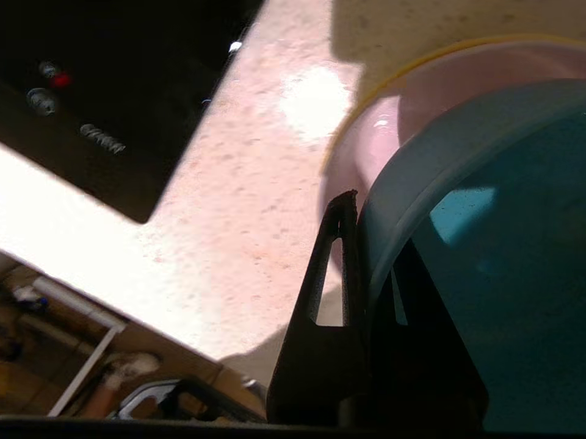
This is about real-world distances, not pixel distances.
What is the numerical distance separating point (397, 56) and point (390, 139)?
3.6cm

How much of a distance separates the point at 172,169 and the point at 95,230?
0.083m

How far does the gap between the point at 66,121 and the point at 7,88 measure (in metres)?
0.030

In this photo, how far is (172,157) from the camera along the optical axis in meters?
0.216

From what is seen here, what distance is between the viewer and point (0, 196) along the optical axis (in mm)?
261

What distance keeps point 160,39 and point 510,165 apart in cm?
15.6

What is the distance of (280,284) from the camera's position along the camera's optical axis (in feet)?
0.860

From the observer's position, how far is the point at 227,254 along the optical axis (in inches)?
10.06

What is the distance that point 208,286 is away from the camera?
0.276 metres

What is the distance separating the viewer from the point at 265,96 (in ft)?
0.625

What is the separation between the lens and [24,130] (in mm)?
220

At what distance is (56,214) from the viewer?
0.262m

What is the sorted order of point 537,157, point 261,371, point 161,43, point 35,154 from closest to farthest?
point 537,157 < point 161,43 < point 35,154 < point 261,371

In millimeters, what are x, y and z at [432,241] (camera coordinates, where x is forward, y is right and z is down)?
(159, 57, 9)

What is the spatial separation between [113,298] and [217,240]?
111 mm

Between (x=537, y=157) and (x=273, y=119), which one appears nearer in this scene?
(x=537, y=157)

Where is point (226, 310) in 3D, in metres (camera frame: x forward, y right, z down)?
(0.287, -0.047, 0.065)

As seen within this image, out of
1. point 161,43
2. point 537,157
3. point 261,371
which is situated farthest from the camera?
point 261,371

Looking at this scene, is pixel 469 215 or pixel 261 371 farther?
pixel 261 371

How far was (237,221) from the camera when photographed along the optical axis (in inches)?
9.37

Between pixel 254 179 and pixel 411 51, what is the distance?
101 mm

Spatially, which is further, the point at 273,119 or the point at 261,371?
the point at 261,371

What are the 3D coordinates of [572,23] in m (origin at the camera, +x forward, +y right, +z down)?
(0.150, 0.111, -0.078)
